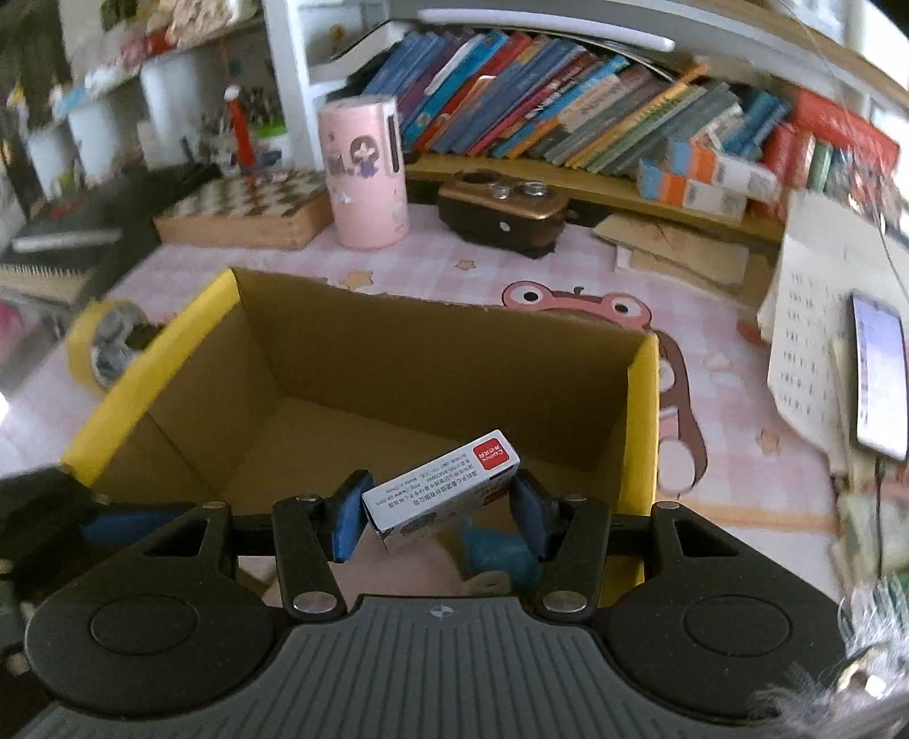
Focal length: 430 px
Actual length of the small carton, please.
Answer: The real-world length of the small carton comes to approximately 5.0 centimetres.
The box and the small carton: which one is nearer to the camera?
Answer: Between the box and the small carton, the one that comes first in depth is the small carton.
